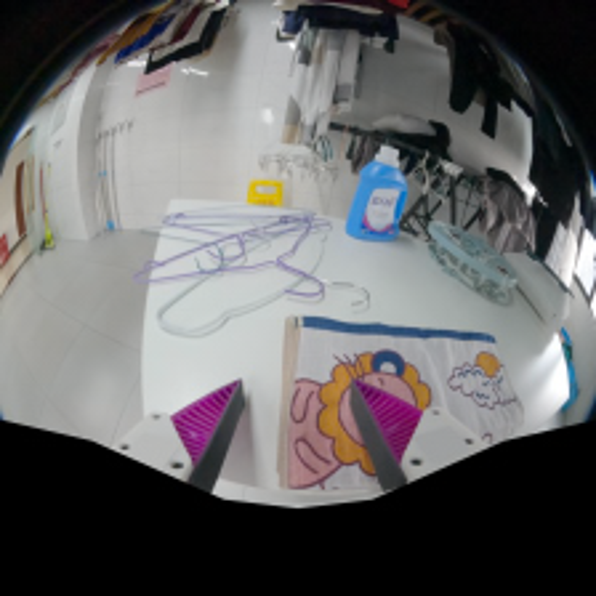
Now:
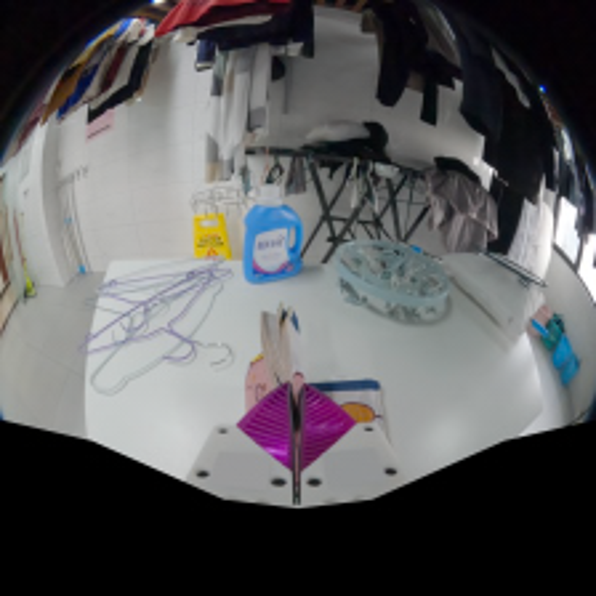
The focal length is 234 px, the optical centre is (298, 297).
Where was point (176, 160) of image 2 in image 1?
[236, 124]
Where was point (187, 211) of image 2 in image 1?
[240, 176]
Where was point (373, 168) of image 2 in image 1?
[440, 165]
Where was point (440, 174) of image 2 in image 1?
[494, 182]
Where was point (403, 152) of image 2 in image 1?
[460, 157]
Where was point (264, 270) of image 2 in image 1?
[372, 226]
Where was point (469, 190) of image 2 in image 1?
[517, 203]
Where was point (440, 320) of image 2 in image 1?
[507, 305]
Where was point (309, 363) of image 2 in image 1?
[437, 316]
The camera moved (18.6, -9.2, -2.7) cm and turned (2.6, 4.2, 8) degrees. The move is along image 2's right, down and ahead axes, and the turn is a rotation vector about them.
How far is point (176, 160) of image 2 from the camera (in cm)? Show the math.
Same point in image 1: (236, 124)
Lens distortion: too large to triangulate
Estimated depth ≈ 126.3 cm
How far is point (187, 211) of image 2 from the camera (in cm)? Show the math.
Same point in image 1: (240, 176)
Lens distortion: too large to triangulate
Estimated depth ≈ 150.8 cm
